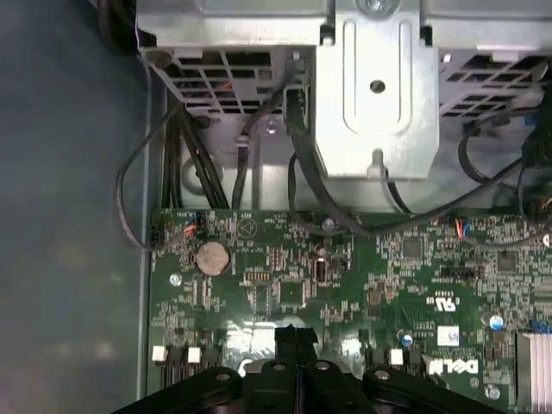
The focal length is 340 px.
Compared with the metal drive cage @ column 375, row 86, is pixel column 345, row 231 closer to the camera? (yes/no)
no

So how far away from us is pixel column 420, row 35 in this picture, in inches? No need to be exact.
~6 inches

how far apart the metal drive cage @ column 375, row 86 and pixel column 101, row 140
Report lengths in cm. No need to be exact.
~13 centimetres

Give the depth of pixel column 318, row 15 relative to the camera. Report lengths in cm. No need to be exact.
~14 centimetres

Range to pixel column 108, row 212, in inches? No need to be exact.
~7 inches

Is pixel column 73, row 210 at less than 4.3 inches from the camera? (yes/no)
no

